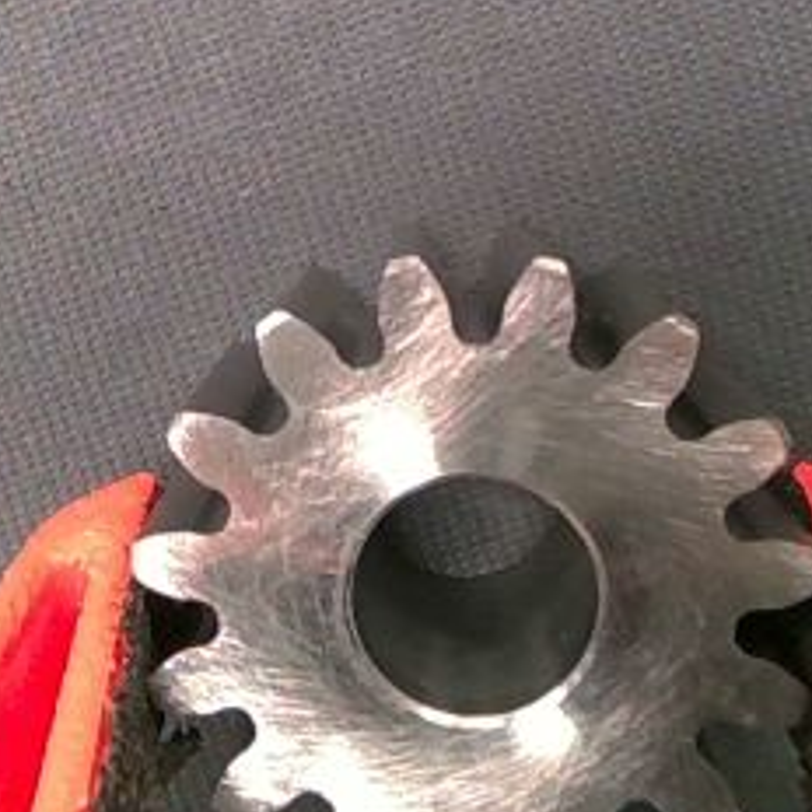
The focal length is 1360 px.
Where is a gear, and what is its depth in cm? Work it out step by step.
Location: (481, 715)
Endpoints: (213, 634), (751, 539)
Span in pixels = sqrt((751 - 213)^2 + (634 - 539)^2) = 546 px
Actual span: about 3.2 cm
Depth = focal length * actual span / span in pixels = 1360 * 3.2 / 546 = 8.0 cm
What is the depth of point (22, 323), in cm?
10.7
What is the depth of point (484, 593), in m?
0.096
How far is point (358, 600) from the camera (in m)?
0.083
